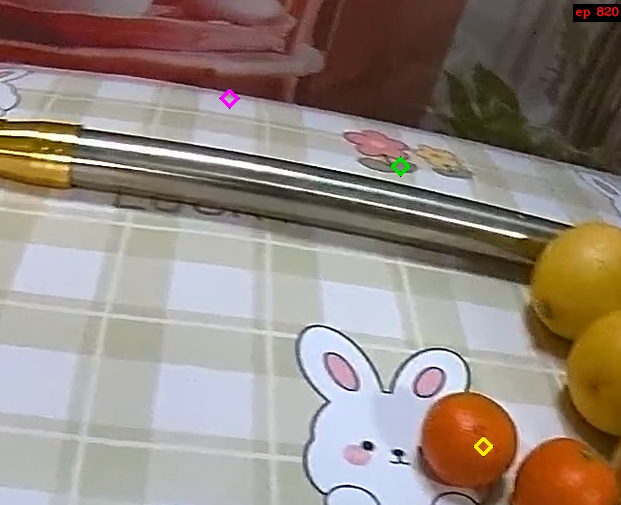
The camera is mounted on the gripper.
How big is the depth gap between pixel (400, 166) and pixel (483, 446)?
Around 19.0 centimeters

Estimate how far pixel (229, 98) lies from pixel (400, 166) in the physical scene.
Around 11.9 centimeters

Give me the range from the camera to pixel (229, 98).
Around 45.0 centimeters

